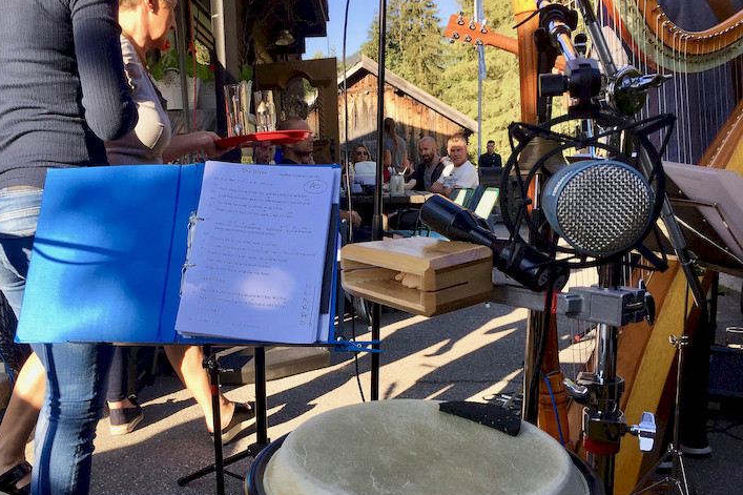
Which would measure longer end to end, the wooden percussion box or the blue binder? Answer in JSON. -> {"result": "blue binder"}
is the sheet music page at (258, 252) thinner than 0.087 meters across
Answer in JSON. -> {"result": false}
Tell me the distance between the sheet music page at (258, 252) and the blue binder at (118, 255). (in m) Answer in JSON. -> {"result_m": 0.25}
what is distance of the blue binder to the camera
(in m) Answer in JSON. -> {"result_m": 1.40}
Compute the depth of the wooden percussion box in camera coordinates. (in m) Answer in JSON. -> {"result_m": 1.11}
